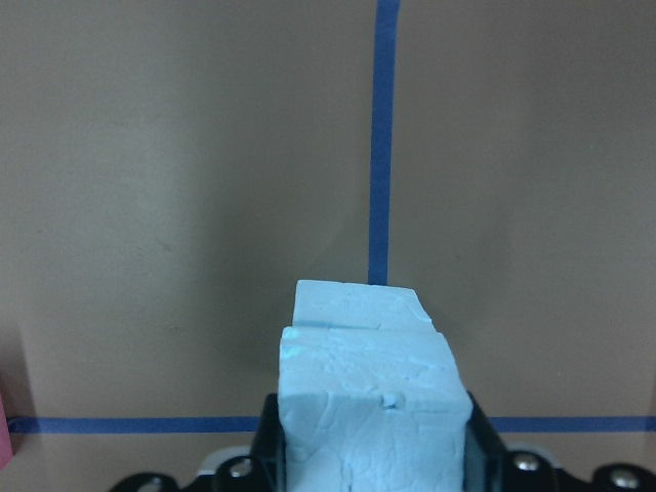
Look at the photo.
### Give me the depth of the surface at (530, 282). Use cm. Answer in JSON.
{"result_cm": 25.0}

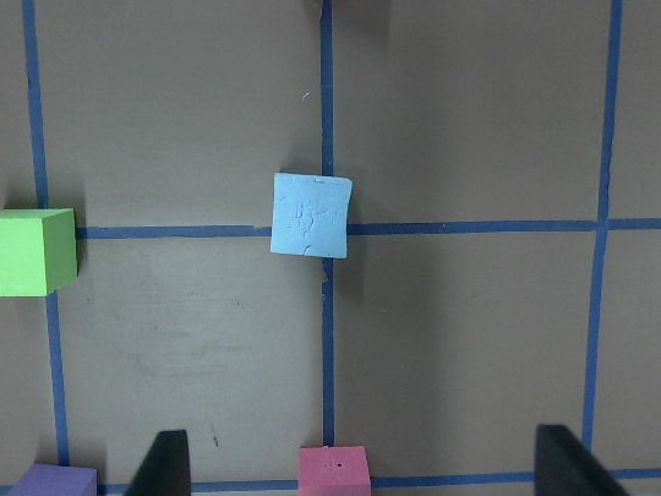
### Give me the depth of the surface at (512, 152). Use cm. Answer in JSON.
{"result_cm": 48.8}

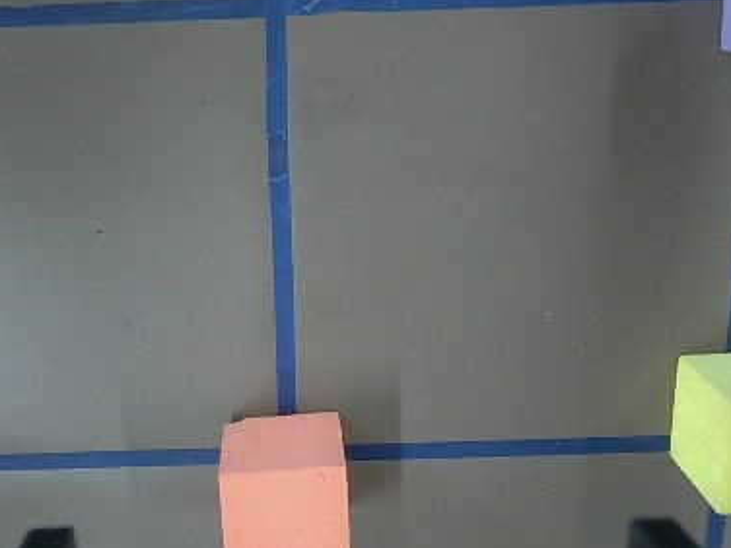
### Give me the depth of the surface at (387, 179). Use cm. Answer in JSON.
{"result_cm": 45.3}

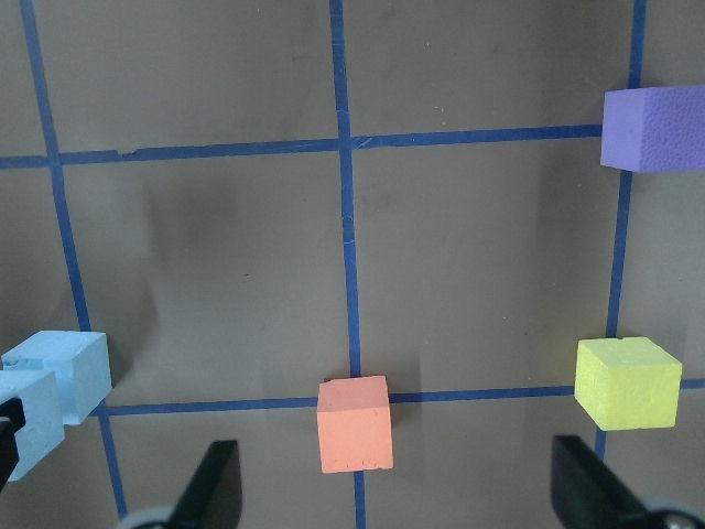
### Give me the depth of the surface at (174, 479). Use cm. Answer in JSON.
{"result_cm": 51.3}

